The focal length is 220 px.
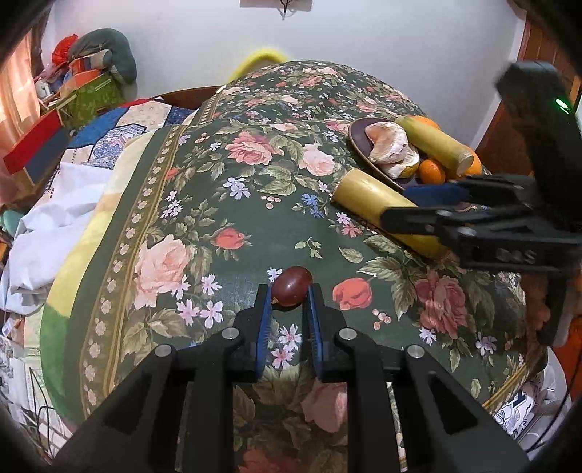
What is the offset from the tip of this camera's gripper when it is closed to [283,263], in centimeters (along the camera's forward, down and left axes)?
(1.2, -1.6, 0.5)

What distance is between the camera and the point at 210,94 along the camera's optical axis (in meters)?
0.696

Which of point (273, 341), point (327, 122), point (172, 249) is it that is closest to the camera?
point (273, 341)

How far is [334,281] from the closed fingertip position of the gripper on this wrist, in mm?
29

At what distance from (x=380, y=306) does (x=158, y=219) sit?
18.6cm

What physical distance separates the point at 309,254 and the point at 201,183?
4.52 inches

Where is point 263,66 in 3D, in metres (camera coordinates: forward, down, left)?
(1.085, -1.034, 0.174)

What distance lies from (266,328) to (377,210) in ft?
0.403

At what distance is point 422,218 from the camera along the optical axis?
0.119 m

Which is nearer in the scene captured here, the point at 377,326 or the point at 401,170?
the point at 377,326

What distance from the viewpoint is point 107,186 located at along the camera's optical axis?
8.06 inches

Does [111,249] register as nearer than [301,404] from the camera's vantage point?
No

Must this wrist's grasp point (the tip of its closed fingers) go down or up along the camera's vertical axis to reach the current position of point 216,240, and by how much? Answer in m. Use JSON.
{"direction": "up", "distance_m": 0.031}

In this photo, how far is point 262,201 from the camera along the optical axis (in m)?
0.171

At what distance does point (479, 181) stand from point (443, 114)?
6.630ft

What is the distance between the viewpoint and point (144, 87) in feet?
3.316

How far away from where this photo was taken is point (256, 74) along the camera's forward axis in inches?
22.11

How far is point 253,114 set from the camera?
276mm

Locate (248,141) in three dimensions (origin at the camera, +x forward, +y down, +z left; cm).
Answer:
(21.9, -9.8, 4.6)

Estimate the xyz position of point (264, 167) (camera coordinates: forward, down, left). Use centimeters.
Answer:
(19.8, -6.2, 2.5)

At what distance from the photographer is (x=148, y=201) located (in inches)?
7.54

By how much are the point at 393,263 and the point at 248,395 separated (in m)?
0.133

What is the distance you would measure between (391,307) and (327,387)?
2.65 inches

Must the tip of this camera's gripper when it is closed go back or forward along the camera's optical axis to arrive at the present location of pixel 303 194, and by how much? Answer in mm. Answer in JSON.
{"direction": "forward", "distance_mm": 57}

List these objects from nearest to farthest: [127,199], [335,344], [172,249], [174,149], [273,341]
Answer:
[335,344], [273,341], [172,249], [127,199], [174,149]

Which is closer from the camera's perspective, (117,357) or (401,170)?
(117,357)

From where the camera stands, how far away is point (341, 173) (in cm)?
21.9
